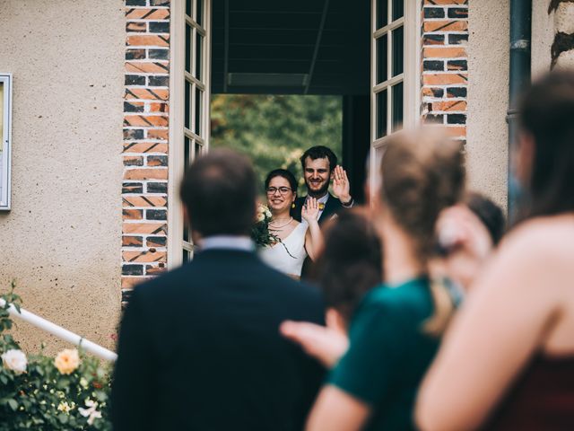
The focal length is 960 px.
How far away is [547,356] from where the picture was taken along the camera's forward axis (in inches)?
67.6

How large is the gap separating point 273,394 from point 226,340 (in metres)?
0.18

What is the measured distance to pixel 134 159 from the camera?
5.64m

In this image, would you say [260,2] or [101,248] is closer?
[101,248]

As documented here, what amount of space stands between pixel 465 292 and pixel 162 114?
3.80 meters

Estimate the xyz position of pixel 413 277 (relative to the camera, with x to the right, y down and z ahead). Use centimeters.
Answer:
(28, 13, 210)

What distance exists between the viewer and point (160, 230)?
5.61m

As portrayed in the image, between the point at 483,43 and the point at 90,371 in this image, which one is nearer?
the point at 90,371

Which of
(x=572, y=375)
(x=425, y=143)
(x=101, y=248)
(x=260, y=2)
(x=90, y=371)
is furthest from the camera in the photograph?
(x=260, y=2)

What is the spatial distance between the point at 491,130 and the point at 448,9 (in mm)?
752

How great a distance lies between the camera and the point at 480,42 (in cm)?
564

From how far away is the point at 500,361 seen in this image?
1704 millimetres

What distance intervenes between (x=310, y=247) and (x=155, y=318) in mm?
3860

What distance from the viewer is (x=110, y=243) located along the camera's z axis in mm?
5645

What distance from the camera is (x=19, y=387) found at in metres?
4.44

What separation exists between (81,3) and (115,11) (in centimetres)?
22

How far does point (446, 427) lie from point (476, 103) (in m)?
4.08

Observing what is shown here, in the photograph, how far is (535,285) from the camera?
1684mm

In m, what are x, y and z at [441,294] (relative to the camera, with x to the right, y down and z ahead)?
(0.33, 0.17, 2.02)

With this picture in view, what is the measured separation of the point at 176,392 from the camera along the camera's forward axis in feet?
7.71

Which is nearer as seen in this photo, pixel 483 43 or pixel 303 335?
pixel 303 335

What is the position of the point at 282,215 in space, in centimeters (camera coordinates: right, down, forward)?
(-3, 0, 656)

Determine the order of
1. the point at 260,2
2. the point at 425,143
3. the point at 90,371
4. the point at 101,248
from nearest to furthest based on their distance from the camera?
the point at 425,143 → the point at 90,371 → the point at 101,248 → the point at 260,2
